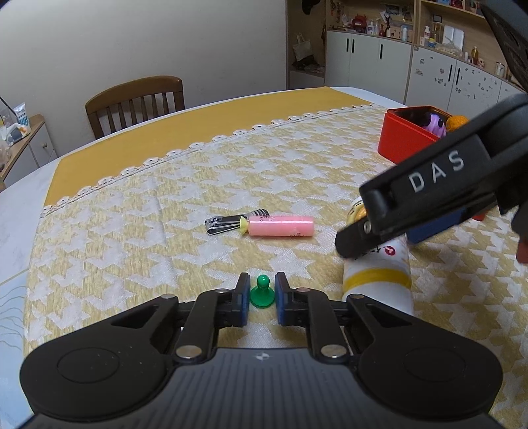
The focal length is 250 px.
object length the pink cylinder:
5.3cm
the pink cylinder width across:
1.6cm
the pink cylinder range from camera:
20.0cm
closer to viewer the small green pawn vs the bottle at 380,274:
the bottle
